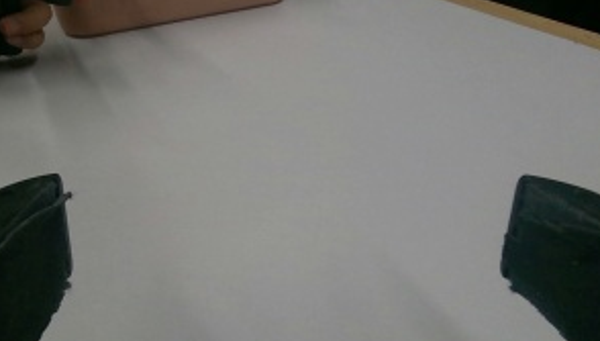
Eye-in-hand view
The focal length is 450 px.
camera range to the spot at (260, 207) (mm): 235
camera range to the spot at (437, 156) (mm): 284
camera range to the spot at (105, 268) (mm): 195
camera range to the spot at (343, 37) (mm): 429
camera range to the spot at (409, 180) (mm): 262
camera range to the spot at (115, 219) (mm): 220
